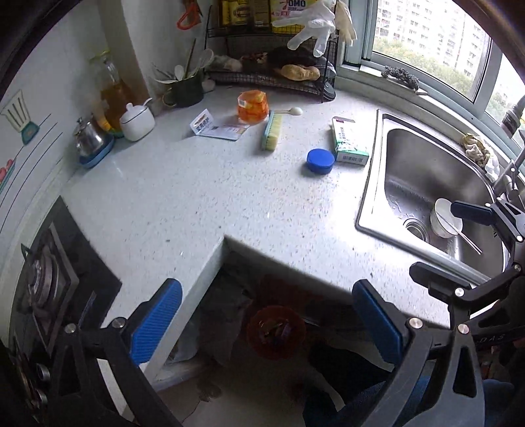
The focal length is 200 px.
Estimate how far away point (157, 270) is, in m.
0.238
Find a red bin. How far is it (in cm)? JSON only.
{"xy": [275, 332], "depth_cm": 82.5}
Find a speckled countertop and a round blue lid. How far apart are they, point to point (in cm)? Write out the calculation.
Speckled countertop: at (184, 204), depth ≈ 29.3 cm
Round blue lid: at (320, 161), depth ≈ 29.7 cm
Gap in the image plane ≈ 22.2 cm
Depth gap = 29.7 − 29.3 = 0.4 cm
Straight-line distance = √(gap in the image plane² + depth gap²) = √(22.2² + 0.4²) = 22.2 cm
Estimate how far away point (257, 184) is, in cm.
30.4
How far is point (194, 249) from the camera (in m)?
0.253
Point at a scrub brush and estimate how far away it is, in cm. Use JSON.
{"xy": [272, 130], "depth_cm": 32.5}
